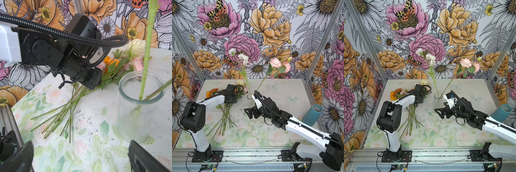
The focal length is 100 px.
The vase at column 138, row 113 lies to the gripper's right.
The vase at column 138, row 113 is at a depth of 0.169 m.
